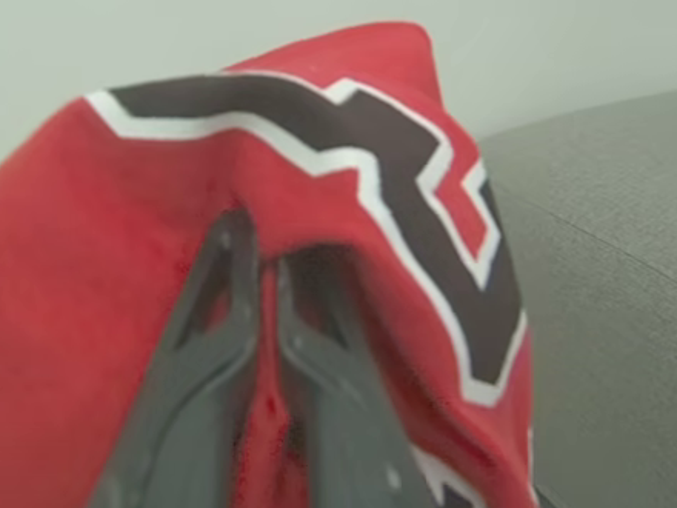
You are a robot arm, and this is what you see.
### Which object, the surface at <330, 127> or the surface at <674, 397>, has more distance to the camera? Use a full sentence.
Ranking the surface at <330, 127> and the surface at <674, 397> by depth, the farther comes out as the surface at <674, 397>.

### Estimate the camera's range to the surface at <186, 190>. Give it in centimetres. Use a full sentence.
The surface at <186, 190> sits 10.1 centimeters from the camera.

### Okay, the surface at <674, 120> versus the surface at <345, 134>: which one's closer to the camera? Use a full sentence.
Measured from the camera, the closer of the surface at <674, 120> and the surface at <345, 134> is the surface at <345, 134>.

